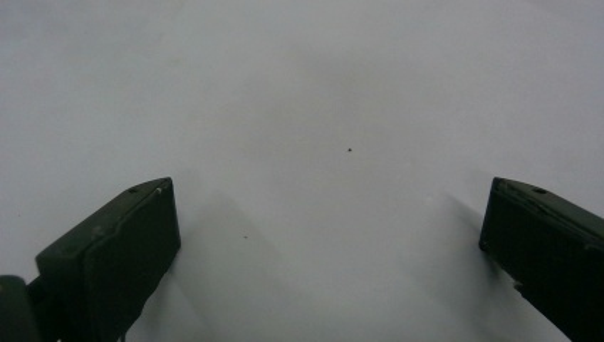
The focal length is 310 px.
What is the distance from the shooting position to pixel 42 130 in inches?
4.55

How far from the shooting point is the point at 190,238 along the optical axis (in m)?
0.097

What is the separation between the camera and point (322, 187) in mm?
104

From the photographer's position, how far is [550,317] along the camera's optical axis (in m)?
0.065

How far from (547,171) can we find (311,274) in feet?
0.290

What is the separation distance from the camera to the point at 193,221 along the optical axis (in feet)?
0.327

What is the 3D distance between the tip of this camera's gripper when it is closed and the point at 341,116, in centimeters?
2.8

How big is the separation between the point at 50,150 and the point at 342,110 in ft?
0.355

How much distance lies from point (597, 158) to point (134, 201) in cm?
14.7

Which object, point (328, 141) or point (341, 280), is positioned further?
point (328, 141)

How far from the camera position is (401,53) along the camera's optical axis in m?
0.130

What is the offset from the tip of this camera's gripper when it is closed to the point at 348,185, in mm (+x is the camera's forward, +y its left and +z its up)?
(-8, -7, 1)

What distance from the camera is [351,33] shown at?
0.443ft

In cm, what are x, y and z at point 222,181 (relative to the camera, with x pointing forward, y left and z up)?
(10.6, 2.7, -0.4)

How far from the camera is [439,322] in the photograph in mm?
86

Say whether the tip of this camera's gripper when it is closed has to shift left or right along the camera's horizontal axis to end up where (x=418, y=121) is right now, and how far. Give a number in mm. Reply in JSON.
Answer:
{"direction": "right", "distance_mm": 35}

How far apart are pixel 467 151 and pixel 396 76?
41mm

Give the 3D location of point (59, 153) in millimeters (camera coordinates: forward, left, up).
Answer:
(111, 88, 6)

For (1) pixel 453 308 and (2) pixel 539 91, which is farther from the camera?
(2) pixel 539 91

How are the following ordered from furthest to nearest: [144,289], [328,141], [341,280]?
[328,141]
[341,280]
[144,289]

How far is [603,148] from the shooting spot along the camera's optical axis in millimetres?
109

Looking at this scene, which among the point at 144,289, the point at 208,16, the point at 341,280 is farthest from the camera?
the point at 208,16

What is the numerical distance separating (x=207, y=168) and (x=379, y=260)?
0.064 meters

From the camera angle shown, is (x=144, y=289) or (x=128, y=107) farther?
(x=128, y=107)

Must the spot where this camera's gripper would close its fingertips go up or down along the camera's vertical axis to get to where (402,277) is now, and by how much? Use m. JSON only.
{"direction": "down", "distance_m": 0.025}

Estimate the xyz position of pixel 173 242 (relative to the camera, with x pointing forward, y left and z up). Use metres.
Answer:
(0.090, 0.037, -0.021)
